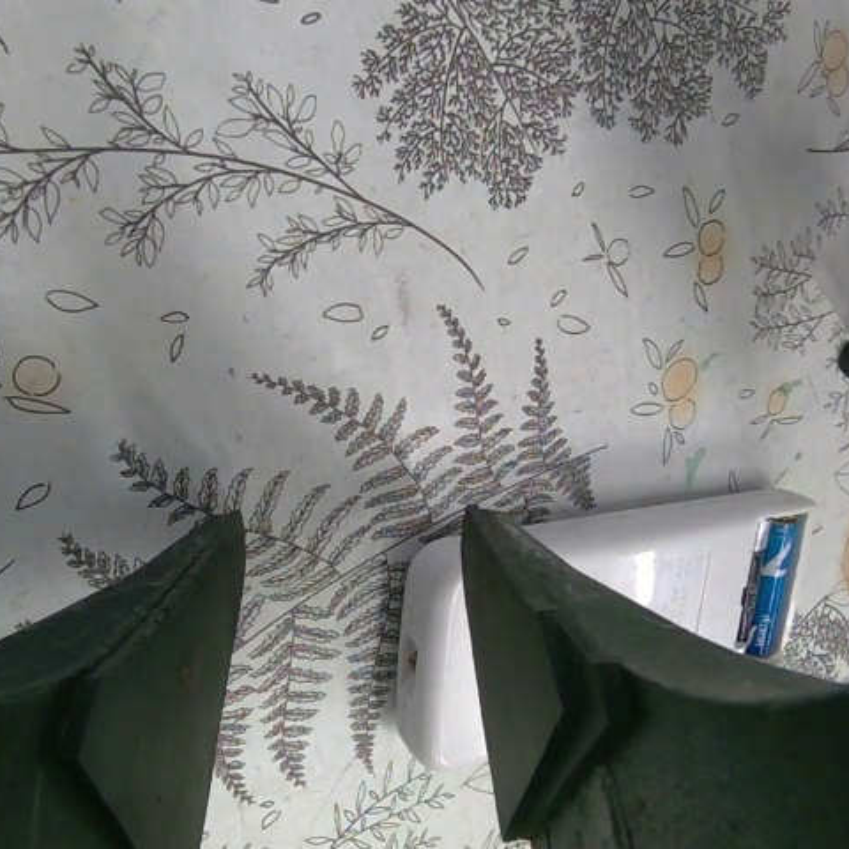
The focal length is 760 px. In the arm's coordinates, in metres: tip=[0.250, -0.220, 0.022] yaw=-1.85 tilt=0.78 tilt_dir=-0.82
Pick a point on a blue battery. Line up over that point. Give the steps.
Blue battery: at (782, 543)
Going straight down, the gripper lands at: (323, 508)
Gap right in the image ~ 0.137 m
Gap up in the image ~ -0.026 m
Image right, in the arm's axes = (cos(yaw), sin(yaw)) = (cos(-1.85), sin(-1.85)) = (-0.276, -0.961)
Image up, in the arm's axes = (-sin(yaw), cos(yaw)) = (0.961, -0.276)
Move = gap right * image right + gap up * image up = 0.137 * (-0.276, -0.961) + (-0.026) * (0.961, -0.276) = (-0.063, -0.124) m
Goal = tip + move = (0.250, -0.220) + (-0.063, -0.124) = (0.187, -0.344) m
Distance to move = sqrt((-0.063)**2 + (-0.124)**2) = 0.139 m
Lined up before moving (within 0.02 m)? 0.139 >= 0.02, so no
